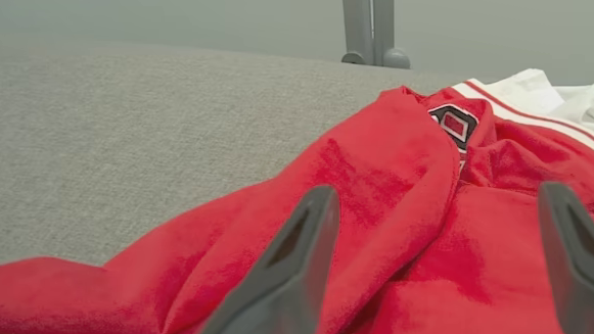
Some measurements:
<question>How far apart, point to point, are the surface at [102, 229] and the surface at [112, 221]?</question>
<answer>Close to 0.6cm.</answer>
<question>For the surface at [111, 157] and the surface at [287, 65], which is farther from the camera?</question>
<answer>The surface at [287, 65].</answer>
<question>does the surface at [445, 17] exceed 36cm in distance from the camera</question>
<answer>yes</answer>
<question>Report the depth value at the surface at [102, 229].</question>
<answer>That's 27.7cm.</answer>
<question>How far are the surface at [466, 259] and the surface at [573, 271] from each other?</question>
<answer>I'd say 11.3cm.</answer>
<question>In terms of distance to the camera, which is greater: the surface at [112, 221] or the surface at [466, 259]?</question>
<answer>The farther one is the surface at [112, 221].</answer>
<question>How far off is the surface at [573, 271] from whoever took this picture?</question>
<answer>It's about 7.6cm away.</answer>
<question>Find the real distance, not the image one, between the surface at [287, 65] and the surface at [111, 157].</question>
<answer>About 15.1cm apart.</answer>
